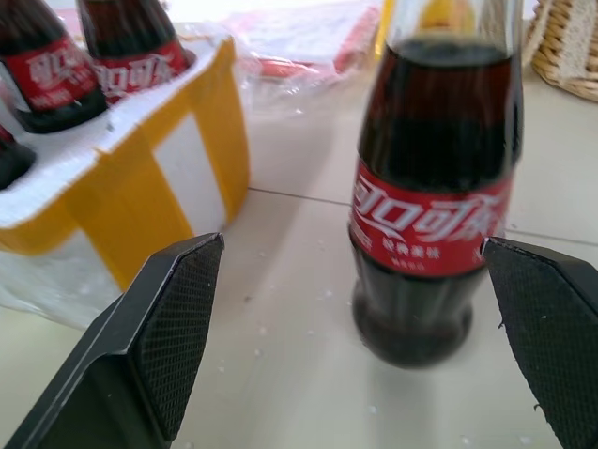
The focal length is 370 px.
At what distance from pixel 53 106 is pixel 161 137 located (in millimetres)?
74

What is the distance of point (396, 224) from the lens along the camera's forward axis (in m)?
0.125

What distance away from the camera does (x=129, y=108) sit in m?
0.178

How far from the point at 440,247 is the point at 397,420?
0.291 feet

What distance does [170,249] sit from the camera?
3.20 inches

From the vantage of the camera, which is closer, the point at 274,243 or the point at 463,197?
the point at 463,197

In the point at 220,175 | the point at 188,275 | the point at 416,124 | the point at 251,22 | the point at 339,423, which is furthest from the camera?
the point at 251,22

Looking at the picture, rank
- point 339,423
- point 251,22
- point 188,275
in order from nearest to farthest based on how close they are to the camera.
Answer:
1. point 188,275
2. point 339,423
3. point 251,22

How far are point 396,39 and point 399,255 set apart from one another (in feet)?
0.229

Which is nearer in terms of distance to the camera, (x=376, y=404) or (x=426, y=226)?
(x=426, y=226)

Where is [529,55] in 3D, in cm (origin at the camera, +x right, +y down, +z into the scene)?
(20.5, -15.0, 32.8)

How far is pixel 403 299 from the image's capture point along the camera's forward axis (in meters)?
0.152

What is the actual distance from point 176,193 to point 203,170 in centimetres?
2.8

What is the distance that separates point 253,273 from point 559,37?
0.316 m

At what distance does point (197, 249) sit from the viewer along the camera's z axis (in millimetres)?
83

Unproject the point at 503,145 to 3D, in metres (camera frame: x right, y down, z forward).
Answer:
(0.061, -0.024, 0.110)

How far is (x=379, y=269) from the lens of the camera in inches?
5.62

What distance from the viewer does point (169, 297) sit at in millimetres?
67

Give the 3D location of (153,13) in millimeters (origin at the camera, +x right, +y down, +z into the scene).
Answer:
(-77, -112, 194)

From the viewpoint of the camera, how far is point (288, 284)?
221 mm

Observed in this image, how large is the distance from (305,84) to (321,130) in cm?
8.0

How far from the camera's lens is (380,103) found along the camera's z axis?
0.114 metres

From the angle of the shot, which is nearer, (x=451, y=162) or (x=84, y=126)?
(x=451, y=162)
